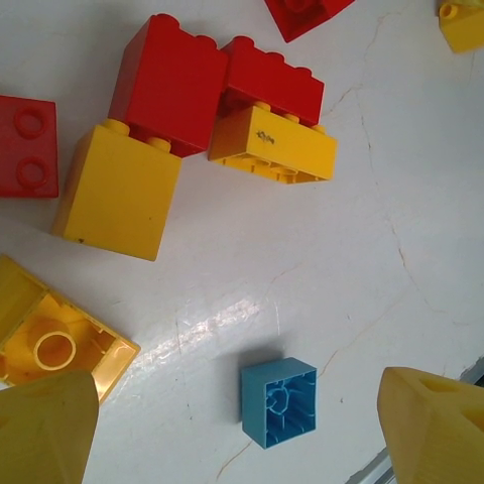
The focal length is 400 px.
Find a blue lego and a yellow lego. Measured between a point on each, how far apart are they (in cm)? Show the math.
Blue lego: pixel (277, 388), depth ~ 19.4 cm
Yellow lego: pixel (15, 330), depth ~ 12.5 cm
Offset in the image plane ~ 10.1 cm
Depth offset = 19.4 - 12.5 = 6.9 cm
Distance = sqrt(offset in the image plane**2 + depth offset**2) = sqrt(10.1**2 + 6.9**2) = 12.2 cm
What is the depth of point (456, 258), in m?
0.29
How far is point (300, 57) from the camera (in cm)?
20.7
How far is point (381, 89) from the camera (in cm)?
24.1
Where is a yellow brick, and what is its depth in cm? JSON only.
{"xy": [470, 29], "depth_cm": 26.0}
